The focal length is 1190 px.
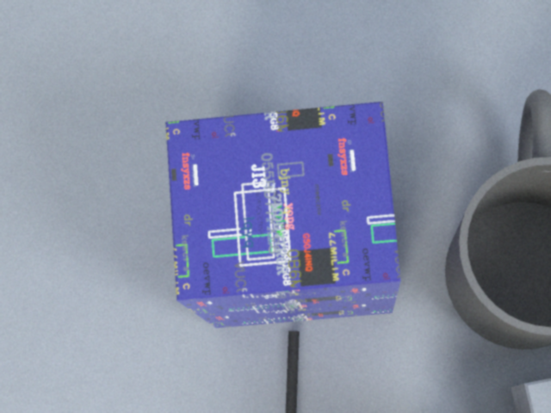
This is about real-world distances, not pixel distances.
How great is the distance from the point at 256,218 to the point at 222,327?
123mm

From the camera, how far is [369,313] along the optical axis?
530mm

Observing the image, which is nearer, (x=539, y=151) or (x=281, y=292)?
(x=281, y=292)

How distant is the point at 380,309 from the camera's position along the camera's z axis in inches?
20.29

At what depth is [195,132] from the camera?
0.44m

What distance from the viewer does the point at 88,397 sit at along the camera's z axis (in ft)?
1.77

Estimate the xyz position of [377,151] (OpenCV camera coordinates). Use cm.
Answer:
(3.7, -2.0, 43.0)

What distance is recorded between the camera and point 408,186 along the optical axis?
54.8cm

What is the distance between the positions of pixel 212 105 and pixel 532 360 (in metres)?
0.19

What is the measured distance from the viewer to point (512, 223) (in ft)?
1.76

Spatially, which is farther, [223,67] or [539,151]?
[223,67]

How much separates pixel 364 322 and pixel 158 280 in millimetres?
96

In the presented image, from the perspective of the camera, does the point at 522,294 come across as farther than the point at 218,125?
Yes

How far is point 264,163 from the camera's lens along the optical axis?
0.43 m

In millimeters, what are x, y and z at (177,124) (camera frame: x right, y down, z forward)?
(-36, -30, 437)

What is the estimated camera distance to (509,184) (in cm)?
48.9

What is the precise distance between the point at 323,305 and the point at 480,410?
0.10 meters
